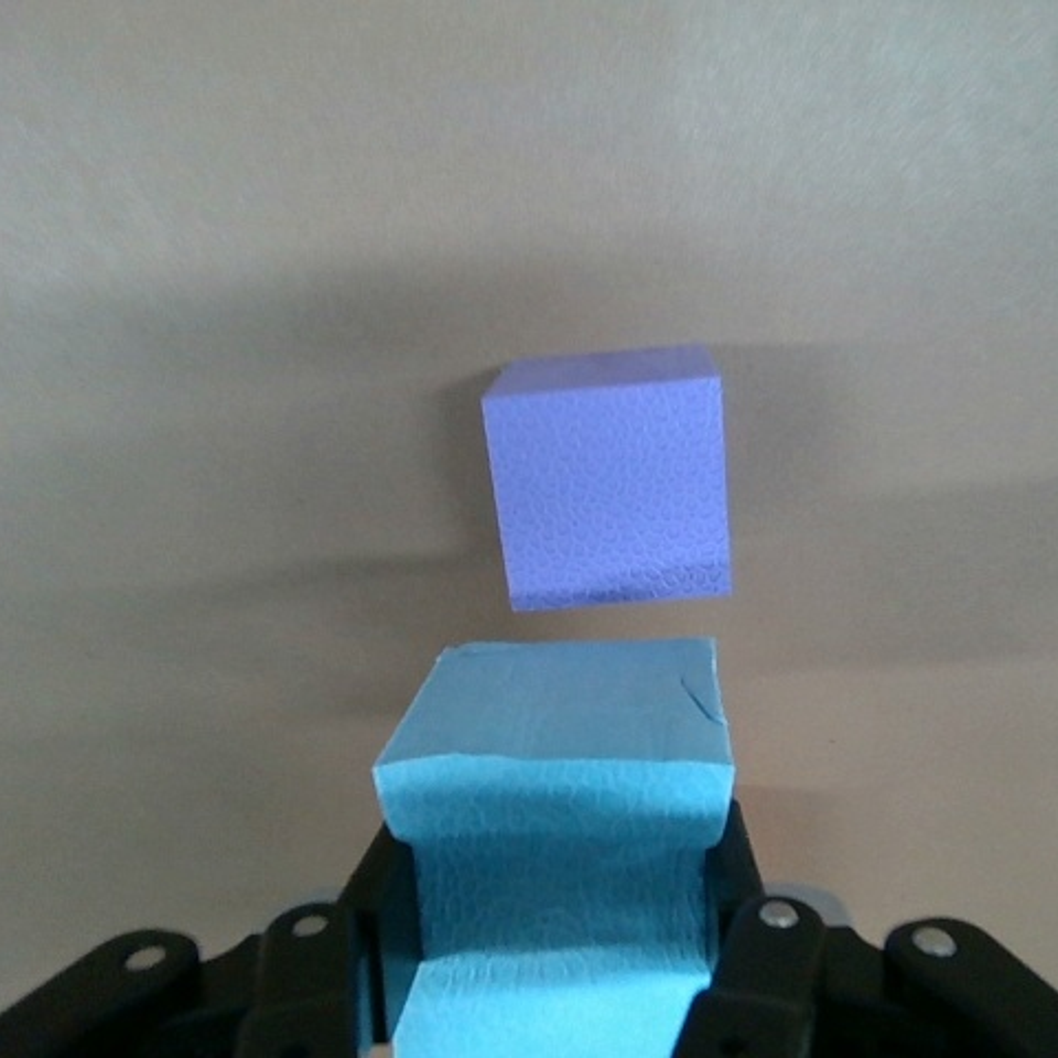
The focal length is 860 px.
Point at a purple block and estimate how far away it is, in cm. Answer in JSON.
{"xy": [607, 483], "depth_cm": 21.9}
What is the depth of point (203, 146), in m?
0.245
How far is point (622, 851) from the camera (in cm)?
13.7
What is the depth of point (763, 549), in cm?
28.9
